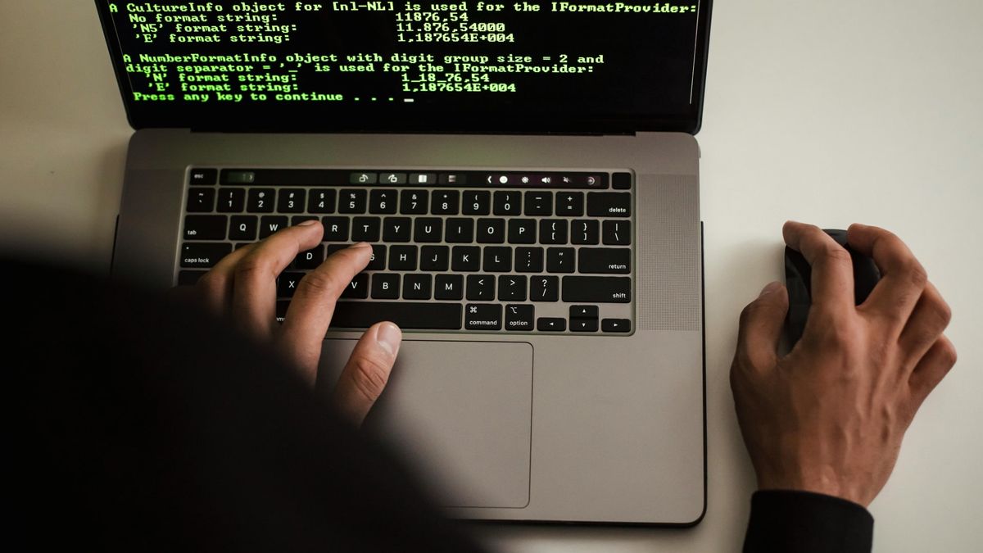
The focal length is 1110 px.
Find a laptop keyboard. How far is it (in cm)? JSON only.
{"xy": [439, 243], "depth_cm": 68.9}
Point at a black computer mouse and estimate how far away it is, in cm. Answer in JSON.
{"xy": [805, 283], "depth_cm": 66.9}
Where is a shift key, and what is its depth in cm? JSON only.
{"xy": [596, 289], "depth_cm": 67.6}
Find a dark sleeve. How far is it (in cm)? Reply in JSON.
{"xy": [807, 523], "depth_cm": 59.8}
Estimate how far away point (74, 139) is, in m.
0.736
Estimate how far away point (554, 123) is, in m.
0.707
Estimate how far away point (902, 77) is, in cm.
73.3
